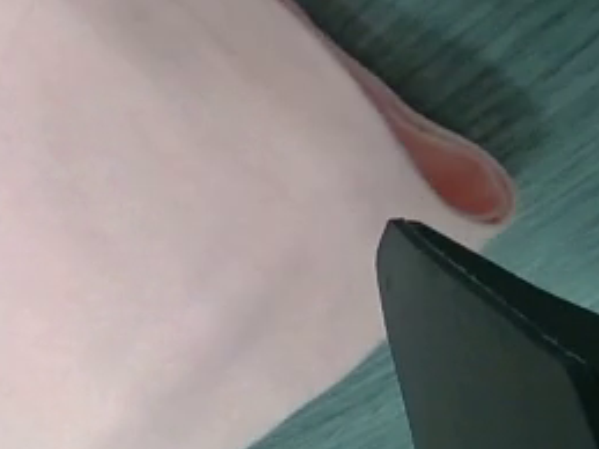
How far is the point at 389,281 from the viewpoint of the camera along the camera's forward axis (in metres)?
0.151

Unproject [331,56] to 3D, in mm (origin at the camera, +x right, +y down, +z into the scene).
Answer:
(6, -35, 190)

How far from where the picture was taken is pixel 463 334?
0.390 feet

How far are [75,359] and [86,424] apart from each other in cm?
2.5

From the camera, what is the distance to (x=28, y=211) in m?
0.247

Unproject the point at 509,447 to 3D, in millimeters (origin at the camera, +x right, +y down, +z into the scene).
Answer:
(22, 24, 107)

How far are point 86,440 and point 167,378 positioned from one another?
0.158ft

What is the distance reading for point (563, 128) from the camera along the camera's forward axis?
0.183 metres

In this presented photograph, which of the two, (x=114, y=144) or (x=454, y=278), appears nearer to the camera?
(x=454, y=278)

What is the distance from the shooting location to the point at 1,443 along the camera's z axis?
30.7cm

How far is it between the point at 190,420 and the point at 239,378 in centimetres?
2.6

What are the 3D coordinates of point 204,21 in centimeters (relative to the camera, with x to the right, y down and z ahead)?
(-2.1, -4.4, 19.7)

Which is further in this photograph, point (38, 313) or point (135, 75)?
point (38, 313)

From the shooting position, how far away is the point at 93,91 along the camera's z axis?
0.715 feet

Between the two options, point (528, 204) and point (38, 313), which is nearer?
point (528, 204)

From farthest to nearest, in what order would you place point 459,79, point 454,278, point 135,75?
point 135,75 > point 459,79 > point 454,278

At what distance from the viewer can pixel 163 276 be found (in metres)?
0.240

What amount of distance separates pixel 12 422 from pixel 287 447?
102 mm

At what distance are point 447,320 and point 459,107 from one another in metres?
0.074

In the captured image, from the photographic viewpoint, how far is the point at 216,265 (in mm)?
232

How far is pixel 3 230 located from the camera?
25.5 cm

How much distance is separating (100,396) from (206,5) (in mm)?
134

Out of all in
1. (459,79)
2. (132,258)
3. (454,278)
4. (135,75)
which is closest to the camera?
(454,278)
